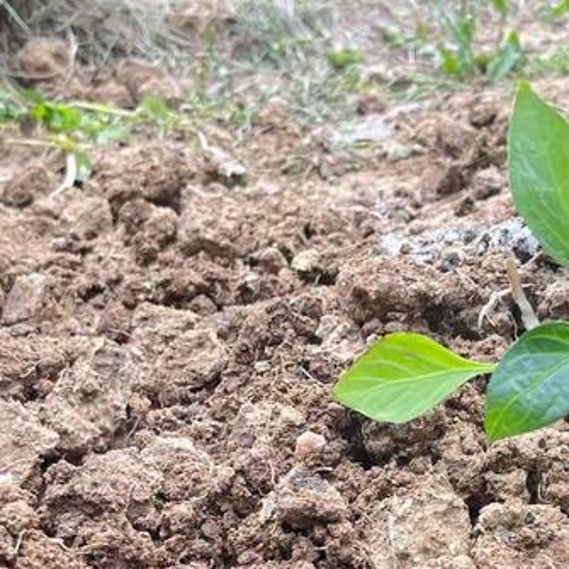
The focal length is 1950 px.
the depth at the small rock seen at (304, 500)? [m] 0.454 m.
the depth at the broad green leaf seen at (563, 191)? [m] 0.429 m.
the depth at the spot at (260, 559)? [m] 0.452 m.
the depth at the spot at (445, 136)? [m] 0.604 m.
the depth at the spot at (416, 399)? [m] 0.438 m.
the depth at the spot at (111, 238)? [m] 0.562 m.
